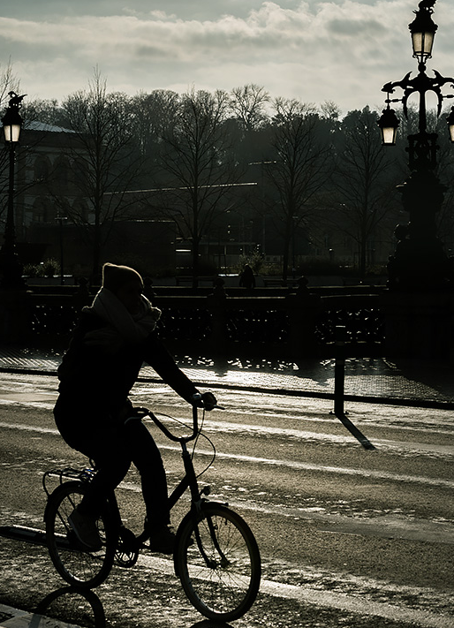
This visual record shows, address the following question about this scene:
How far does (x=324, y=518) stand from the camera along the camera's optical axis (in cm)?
771

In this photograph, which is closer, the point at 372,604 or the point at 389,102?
the point at 372,604

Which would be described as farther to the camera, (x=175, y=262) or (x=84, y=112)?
(x=175, y=262)

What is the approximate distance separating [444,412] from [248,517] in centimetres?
730

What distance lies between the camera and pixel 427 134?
870 inches

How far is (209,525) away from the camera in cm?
522

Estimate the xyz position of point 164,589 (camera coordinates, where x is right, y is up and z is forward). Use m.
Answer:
(-0.35, -1.53, 5.97)

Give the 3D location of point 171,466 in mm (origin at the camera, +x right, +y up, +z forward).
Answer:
(-506, -1399, 9839)

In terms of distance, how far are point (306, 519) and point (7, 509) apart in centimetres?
221

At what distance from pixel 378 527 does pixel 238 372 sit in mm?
12469

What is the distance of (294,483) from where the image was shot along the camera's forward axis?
911cm

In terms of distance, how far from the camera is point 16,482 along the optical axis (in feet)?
29.7

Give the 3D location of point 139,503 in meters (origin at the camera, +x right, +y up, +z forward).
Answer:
(-0.67, -1.45, 8.23)

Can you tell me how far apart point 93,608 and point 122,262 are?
53566 mm

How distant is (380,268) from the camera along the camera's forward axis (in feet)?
208

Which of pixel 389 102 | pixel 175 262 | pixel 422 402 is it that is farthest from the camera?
pixel 175 262

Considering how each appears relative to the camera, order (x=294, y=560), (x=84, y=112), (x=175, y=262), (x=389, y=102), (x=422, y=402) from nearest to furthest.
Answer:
(x=294, y=560)
(x=422, y=402)
(x=389, y=102)
(x=84, y=112)
(x=175, y=262)

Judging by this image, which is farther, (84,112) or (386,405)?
(84,112)

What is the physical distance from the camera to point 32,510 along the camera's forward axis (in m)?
7.88

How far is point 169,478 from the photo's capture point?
30.3ft

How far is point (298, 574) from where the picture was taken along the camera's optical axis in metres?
6.24

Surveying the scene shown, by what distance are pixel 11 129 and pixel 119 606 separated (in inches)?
882

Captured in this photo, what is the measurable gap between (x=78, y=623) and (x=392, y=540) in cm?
247
